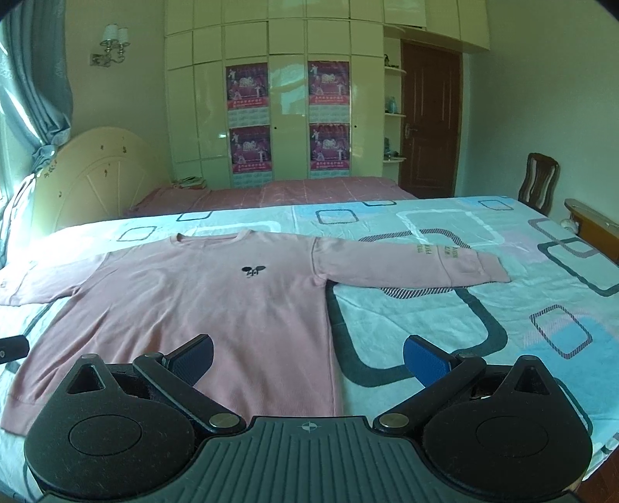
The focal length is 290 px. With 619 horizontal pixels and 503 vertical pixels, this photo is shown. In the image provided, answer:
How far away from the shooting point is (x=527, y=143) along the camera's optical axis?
199.2 centimetres

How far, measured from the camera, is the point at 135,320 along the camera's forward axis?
38.7 cm

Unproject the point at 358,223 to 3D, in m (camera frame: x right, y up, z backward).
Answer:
(0.121, 0.109, -0.718)

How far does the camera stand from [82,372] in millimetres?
64

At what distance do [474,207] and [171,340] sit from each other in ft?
2.94

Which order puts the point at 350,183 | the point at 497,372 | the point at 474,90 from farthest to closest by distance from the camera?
1. the point at 474,90
2. the point at 350,183
3. the point at 497,372

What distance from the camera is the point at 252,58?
6.803 feet

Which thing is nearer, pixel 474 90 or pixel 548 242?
pixel 548 242

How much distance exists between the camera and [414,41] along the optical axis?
2349mm

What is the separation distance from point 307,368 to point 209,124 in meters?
2.67

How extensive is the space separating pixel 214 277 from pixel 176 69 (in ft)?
8.58

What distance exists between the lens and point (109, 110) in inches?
52.43

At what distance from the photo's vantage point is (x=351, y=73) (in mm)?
2226

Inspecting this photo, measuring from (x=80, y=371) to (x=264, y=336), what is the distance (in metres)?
0.31

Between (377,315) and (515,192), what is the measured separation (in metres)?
2.88

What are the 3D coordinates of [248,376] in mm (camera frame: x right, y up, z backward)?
(-69, -123, -305)

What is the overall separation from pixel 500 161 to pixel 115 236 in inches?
131.53

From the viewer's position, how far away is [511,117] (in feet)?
6.98

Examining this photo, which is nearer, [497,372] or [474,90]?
[497,372]

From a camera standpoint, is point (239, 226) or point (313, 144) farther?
point (313, 144)

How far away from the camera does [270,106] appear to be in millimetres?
2343

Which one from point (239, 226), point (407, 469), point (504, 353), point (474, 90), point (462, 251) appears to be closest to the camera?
point (407, 469)

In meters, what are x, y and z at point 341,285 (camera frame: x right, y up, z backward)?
(0.052, -0.030, -0.481)
